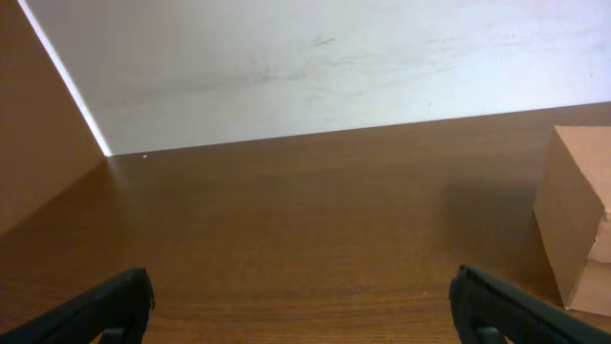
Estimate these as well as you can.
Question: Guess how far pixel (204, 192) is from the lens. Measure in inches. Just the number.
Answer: 19.5

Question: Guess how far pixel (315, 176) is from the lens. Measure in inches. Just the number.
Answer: 19.1

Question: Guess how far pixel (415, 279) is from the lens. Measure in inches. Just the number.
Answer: 11.5

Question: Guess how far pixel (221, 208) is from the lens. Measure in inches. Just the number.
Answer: 17.6

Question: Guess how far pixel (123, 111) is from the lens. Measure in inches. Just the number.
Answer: 25.6

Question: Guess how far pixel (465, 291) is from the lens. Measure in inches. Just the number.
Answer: 3.4

